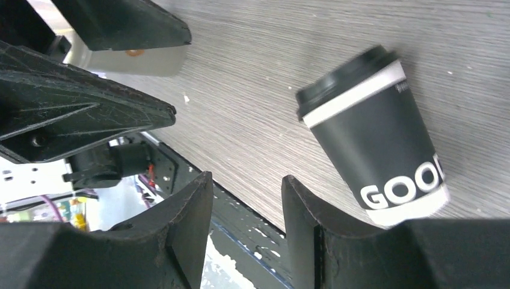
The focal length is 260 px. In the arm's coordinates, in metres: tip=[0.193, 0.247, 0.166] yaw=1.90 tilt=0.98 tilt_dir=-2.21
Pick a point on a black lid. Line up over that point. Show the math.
Black lid: at (372, 60)
Going straight down, the gripper lands at: (346, 151)
Gap right in the picture ≈ 0.043 m
Gap up in the picture ≈ 0.072 m
Picture right, in the arm's axes = (cos(yaw), sin(yaw)) = (cos(1.90), sin(1.90)) = (-0.323, 0.946)
Picture up, in the arm's axes = (-sin(yaw), cos(yaw)) = (-0.946, -0.323)
Move = gap right × picture right + gap up × picture up = 0.043 × (-0.323, 0.946) + 0.072 × (-0.946, -0.323) = (-0.082, 0.017) m
Goal = tip + move = (0.193, 0.247) + (-0.082, 0.017) = (0.111, 0.264) m
Length of the move = √((-0.082)² + 0.017²) = 0.084 m
Lined up to begin with (within 0.02 m)? 0.084 ≥ 0.02, so no
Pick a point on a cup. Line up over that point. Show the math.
Cup: at (358, 111)
Going straight down, the gripper lands at: (346, 151)
Gap right in the picture ≈ 0.038 m
Gap up in the picture ≈ 0.039 m
Picture right, in the arm's axes = (cos(yaw), sin(yaw)) = (cos(1.90), sin(1.90)) = (-0.323, 0.946)
Picture up, in the arm's axes = (-sin(yaw), cos(yaw)) = (-0.946, -0.323)
Move = gap right × picture right + gap up × picture up = 0.038 × (-0.323, 0.946) + 0.039 × (-0.946, -0.323) = (-0.049, 0.023) m
Goal = tip + move = (0.193, 0.247) + (-0.049, 0.023) = (0.144, 0.270) m
Length of the move = √((-0.049)² + 0.023²) = 0.054 m
Lined up to begin with (within 0.02 m)? 0.054 ≥ 0.02, so no
